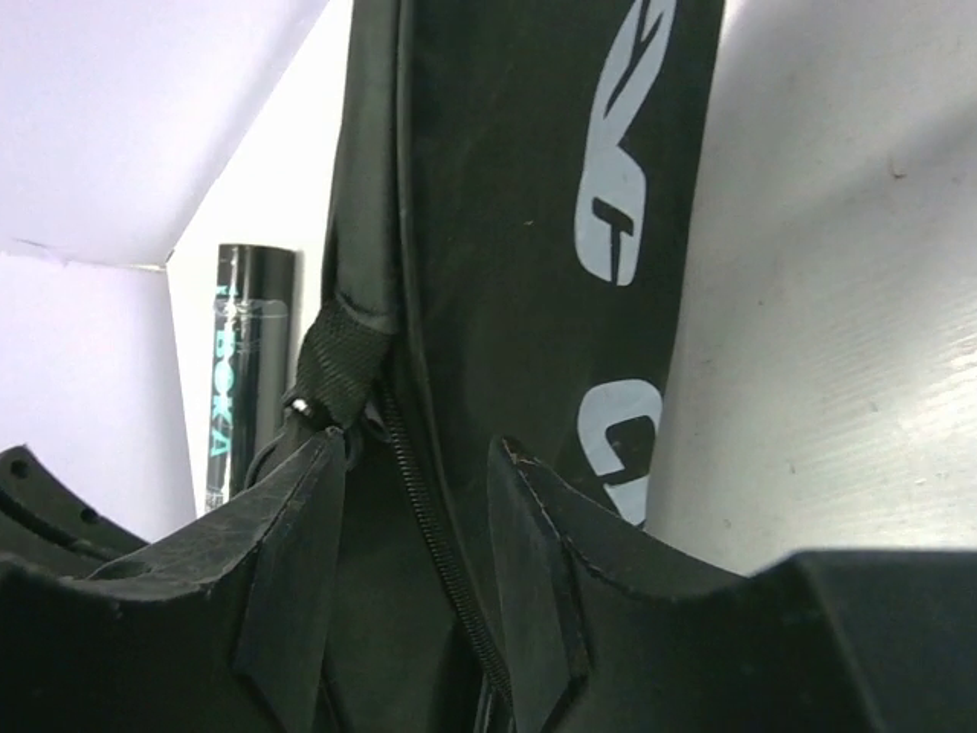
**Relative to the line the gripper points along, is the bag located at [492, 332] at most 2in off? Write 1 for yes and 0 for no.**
1

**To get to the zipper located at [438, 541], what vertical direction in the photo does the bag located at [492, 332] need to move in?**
down

